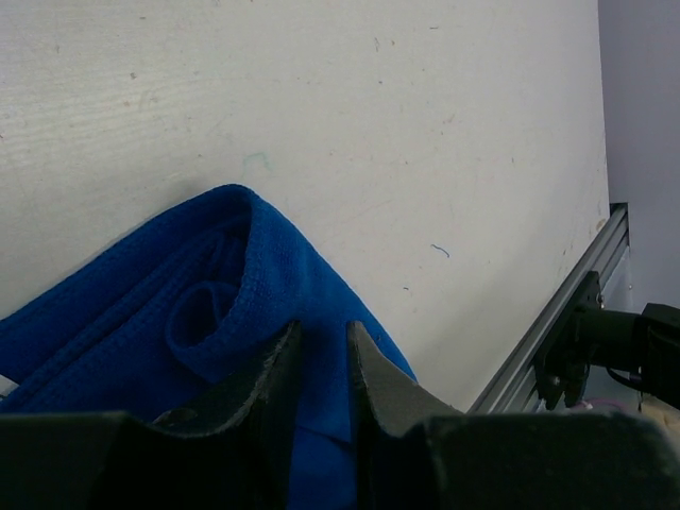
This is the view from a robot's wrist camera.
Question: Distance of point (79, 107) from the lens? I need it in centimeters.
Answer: Around 13.0 centimeters.

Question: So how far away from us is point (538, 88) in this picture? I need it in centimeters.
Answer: Around 39.2 centimeters.

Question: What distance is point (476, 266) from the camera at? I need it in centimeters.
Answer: Around 32.0 centimeters.

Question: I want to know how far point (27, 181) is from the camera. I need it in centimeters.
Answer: Around 12.2 centimeters.

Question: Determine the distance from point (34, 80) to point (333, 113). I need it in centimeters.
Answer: Around 12.3 centimeters.

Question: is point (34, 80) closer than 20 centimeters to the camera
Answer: Yes.

